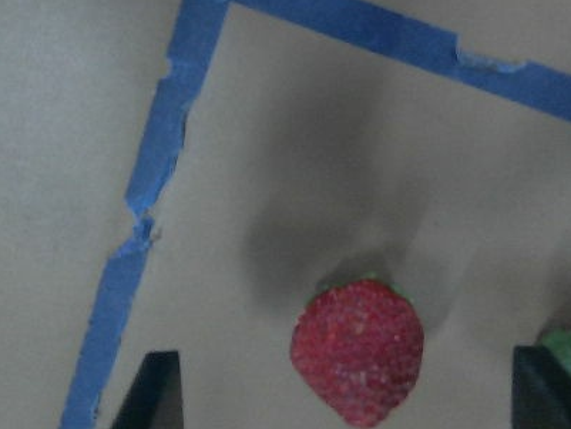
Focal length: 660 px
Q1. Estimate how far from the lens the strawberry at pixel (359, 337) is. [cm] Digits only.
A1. 14.7

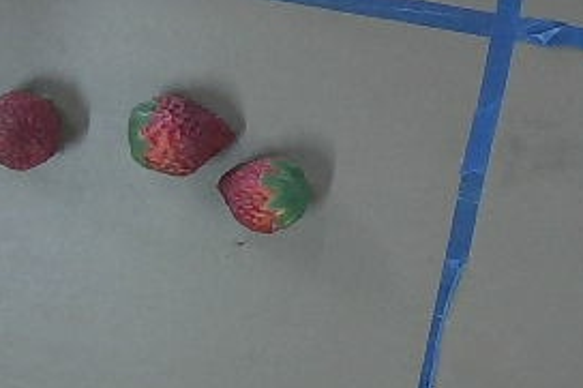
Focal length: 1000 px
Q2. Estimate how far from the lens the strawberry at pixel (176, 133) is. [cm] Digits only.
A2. 38.1

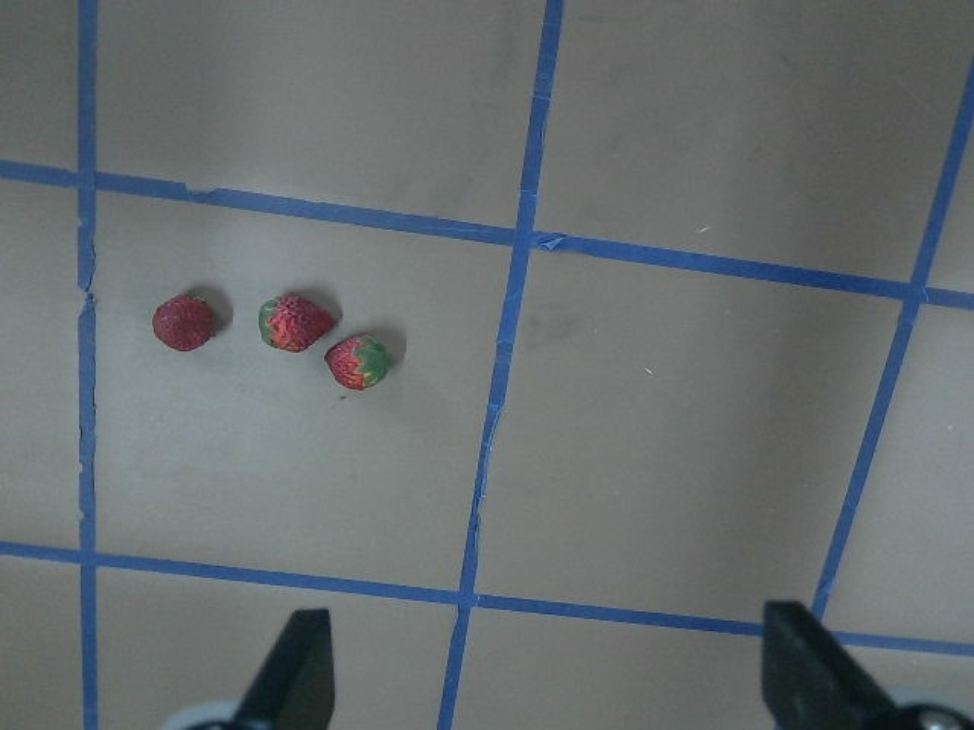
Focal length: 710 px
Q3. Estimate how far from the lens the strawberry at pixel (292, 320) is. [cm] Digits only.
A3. 38.5

